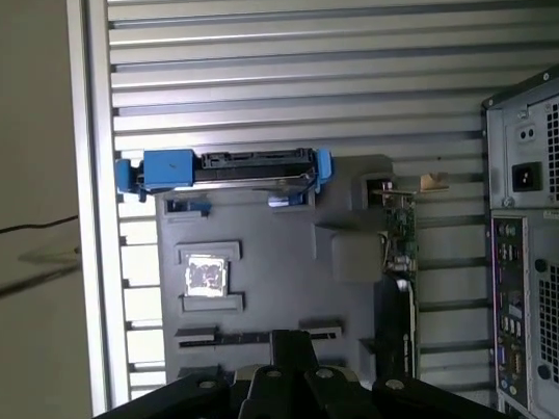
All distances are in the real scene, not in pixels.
The estimated distance from pixel (64,352) to pixel (312,2) is 119 cm.
Pixel (393,294) and pixel (51,367) sit about 120 cm from each other.
The range from the camera to pixel (366,373) is 37 cm.
Between pixel (312,2) and pixel (64,352), the one lying at greater depth is pixel (64,352).
In camera coordinates, pixel (51,367) has a depth of 116 cm.
Of pixel (88,262) and pixel (393,294), the one sitting further away is pixel (88,262).
The distance between the lens and pixel (82,384) is 116 cm.
